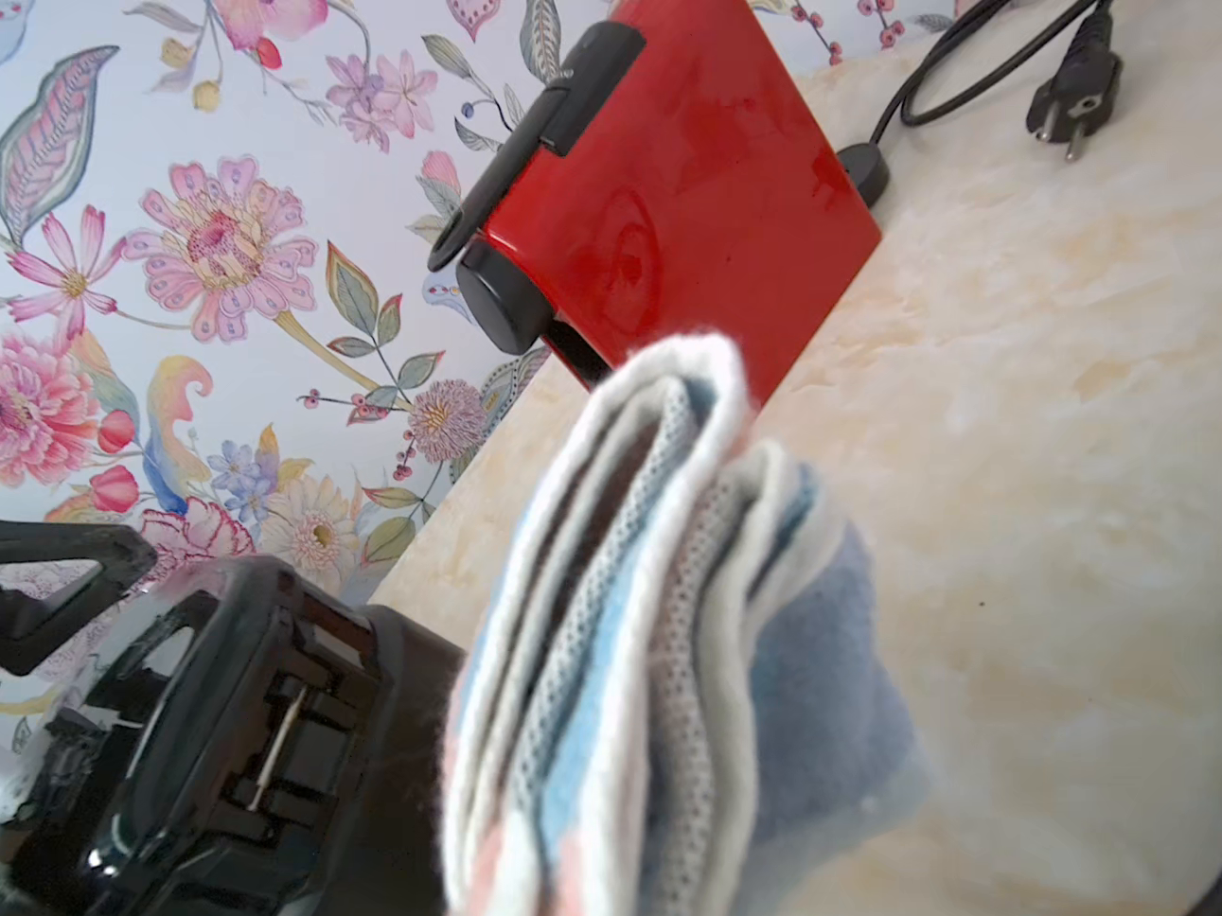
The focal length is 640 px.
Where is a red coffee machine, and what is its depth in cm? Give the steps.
Pixel: (664, 206)
Endpoints: (531, 107), (823, 319)
Span in the image = √((823 − 531)² + (319 − 107)²) = 361 px
Actual span ≈ 21.1 cm
Depth = focal length × actual span / span in the image = 640 × 21.1 / 361 = 37.4 cm
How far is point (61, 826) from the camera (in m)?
0.147
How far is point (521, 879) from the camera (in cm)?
6.3
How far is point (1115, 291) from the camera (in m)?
0.285
